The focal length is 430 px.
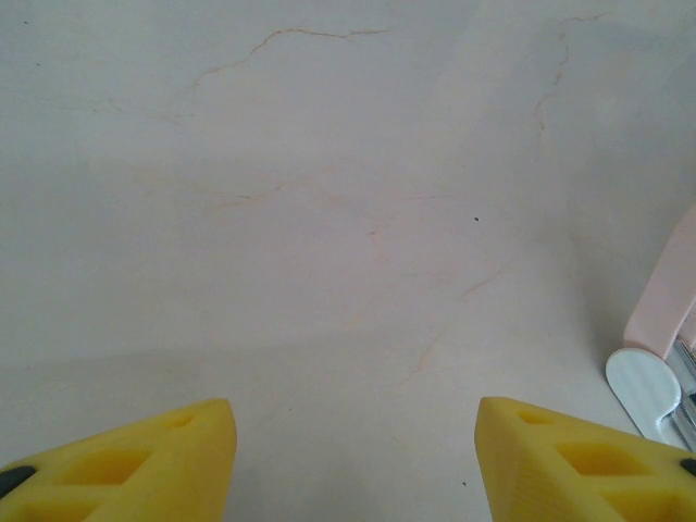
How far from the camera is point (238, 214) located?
162 mm

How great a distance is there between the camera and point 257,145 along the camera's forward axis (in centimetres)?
18.2

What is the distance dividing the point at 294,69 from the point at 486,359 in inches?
6.45

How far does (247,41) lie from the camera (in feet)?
0.70

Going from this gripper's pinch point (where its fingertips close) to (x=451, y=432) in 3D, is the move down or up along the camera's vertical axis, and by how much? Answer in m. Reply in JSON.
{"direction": "down", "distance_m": 0.023}

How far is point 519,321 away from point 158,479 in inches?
5.83

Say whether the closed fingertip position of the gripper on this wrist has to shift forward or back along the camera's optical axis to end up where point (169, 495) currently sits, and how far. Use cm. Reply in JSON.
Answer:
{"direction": "back", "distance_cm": 3.0}

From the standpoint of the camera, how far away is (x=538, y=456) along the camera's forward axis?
6.5 centimetres

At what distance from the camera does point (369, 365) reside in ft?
0.48

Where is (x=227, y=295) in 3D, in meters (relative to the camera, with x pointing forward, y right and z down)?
(0.145, -0.041, 0.012)

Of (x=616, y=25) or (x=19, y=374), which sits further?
(x=616, y=25)

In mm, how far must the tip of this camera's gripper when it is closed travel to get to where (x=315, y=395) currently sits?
45

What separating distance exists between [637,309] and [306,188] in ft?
0.43

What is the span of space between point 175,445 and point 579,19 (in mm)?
411

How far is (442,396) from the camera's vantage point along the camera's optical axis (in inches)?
5.82

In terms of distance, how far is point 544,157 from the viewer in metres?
0.23

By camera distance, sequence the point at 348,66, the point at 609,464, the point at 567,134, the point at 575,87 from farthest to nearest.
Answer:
the point at 575,87 > the point at 567,134 > the point at 348,66 > the point at 609,464

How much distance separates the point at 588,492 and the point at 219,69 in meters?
0.21

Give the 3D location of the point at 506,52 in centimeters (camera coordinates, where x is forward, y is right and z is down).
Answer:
(28.0, 10.4, -13.7)

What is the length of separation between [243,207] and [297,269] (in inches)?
1.30

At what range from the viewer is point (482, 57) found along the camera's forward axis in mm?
269

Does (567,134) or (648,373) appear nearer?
(648,373)

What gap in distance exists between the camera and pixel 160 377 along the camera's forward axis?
0.13 meters

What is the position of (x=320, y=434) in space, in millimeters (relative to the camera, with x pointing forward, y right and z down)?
(131, -9, 53)

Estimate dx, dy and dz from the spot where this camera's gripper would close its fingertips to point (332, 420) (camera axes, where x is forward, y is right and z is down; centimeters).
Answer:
(4.0, -0.7, 1.5)

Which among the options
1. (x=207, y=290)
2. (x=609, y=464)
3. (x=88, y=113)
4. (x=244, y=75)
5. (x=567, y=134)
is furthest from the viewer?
(x=567, y=134)
